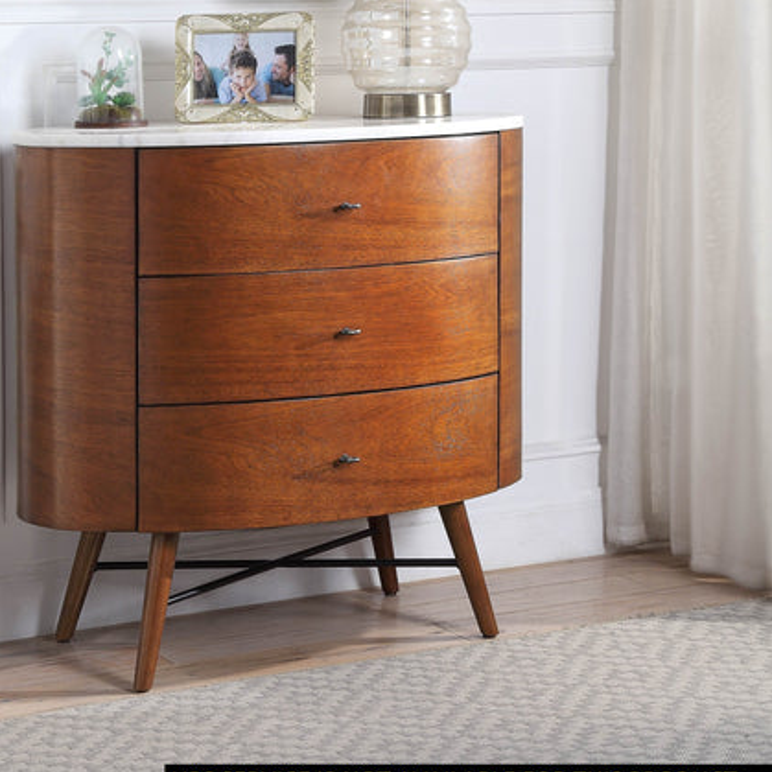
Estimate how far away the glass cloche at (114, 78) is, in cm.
273.2
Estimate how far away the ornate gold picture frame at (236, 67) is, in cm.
277.0
